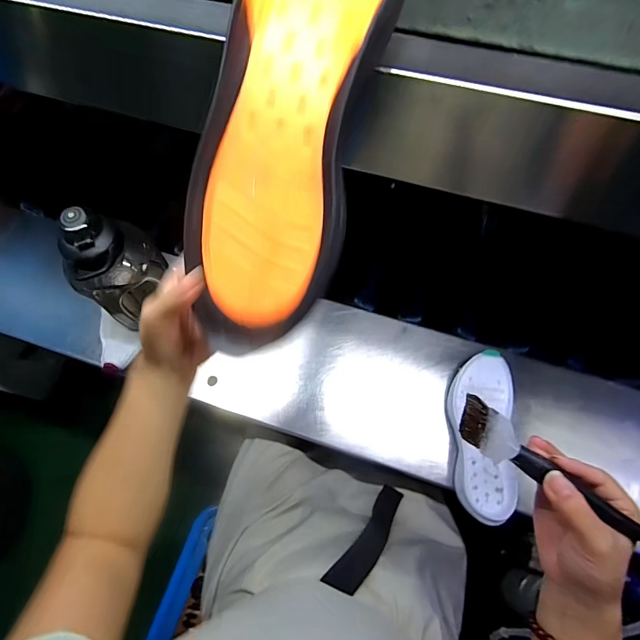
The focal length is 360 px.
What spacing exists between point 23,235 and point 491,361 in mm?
904

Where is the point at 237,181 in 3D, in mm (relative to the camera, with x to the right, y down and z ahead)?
(-61, -100, 263)

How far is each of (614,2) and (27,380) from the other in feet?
4.836

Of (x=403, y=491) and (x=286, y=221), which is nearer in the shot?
(x=286, y=221)

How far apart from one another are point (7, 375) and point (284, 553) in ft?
3.654

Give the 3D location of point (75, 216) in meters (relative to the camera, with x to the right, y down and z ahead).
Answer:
(-0.307, -0.129, 0.448)

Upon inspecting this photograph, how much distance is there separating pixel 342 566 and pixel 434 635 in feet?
0.370

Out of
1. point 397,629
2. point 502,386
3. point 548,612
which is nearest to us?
point 548,612

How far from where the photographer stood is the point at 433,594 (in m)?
0.428

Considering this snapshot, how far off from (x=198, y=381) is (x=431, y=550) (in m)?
0.412

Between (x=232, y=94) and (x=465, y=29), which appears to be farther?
(x=465, y=29)

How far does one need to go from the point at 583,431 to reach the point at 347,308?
415 millimetres

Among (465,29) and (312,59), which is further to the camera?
(465,29)

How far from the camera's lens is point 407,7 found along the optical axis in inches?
11.30

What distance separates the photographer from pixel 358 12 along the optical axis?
0.743ft

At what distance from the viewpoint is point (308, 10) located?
23.5cm

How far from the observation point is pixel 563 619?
280mm

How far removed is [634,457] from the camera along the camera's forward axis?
545 millimetres

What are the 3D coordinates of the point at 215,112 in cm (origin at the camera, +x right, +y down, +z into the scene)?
(-7.2, -14.1, 24.9)

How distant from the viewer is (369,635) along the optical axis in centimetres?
32.9

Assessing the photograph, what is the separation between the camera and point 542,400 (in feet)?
1.987

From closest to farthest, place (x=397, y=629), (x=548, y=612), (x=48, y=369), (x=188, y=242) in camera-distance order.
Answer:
(x=188, y=242) → (x=548, y=612) → (x=397, y=629) → (x=48, y=369)

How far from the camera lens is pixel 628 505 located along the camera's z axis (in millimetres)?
272
